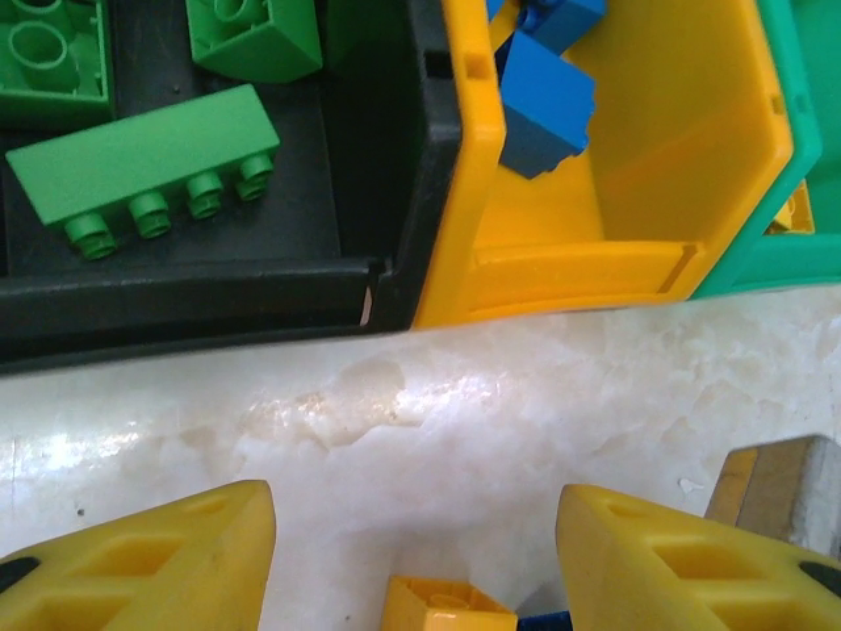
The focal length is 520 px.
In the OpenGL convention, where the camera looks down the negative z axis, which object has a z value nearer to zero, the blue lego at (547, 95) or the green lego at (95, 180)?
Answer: the green lego
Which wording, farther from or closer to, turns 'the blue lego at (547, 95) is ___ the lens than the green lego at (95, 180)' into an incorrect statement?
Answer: closer to
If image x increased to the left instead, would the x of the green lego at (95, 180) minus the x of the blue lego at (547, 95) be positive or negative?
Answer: positive
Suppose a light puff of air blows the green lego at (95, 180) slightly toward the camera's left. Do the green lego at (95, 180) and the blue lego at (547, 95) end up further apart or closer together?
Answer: further apart
